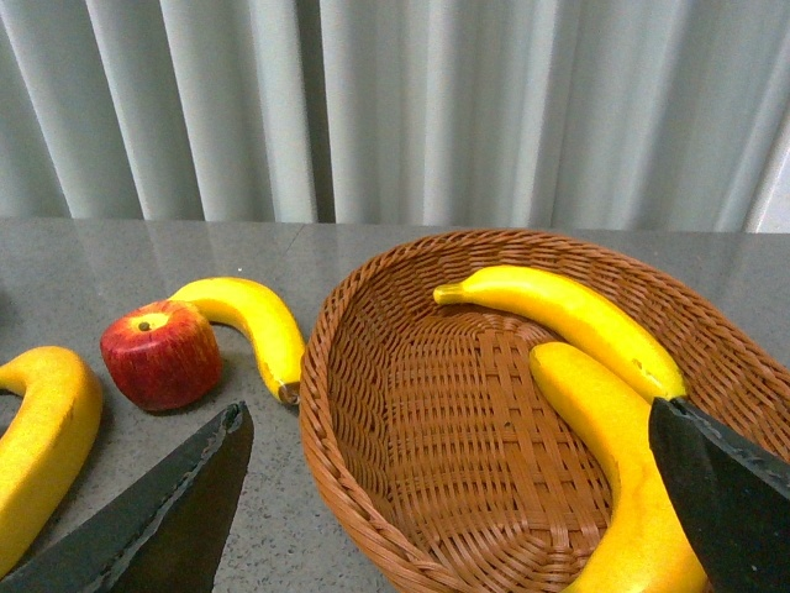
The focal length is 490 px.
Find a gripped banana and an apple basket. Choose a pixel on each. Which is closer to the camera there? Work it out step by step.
Gripped banana: at (552, 299), depth: about 36.6 cm
Apple basket: at (442, 462), depth: about 27.5 cm
Depths: 27.5 < 36.6
Closer: apple basket
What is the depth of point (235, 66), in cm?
58.0
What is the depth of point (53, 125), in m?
0.60
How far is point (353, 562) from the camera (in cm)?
23.5
